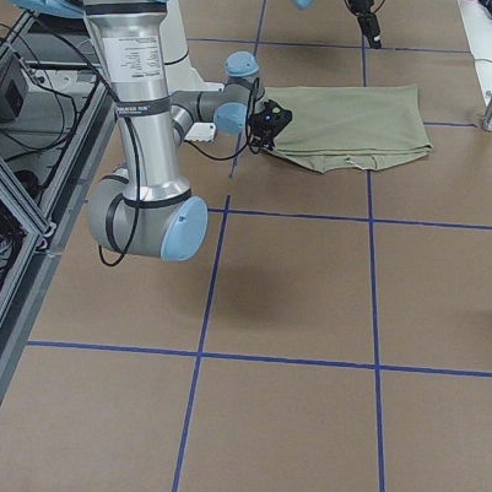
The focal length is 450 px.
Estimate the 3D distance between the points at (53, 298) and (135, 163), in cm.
56.2
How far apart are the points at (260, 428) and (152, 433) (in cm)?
22.1
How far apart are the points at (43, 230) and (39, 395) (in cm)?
134.7
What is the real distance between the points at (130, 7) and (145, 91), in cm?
11.5
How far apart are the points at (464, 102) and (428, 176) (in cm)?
37.1
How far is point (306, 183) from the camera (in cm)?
131.1
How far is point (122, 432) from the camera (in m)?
0.926
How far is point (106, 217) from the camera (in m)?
0.792
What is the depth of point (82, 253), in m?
1.168
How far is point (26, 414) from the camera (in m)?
0.949
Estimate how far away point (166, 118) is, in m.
0.721
